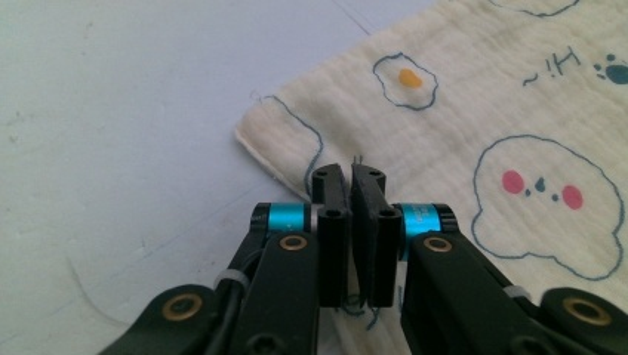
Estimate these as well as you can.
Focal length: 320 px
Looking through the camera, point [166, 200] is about 4 in away.
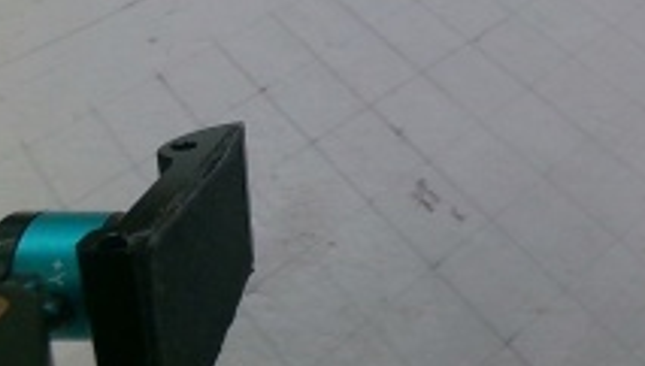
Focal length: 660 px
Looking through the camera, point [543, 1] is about 8 in away.
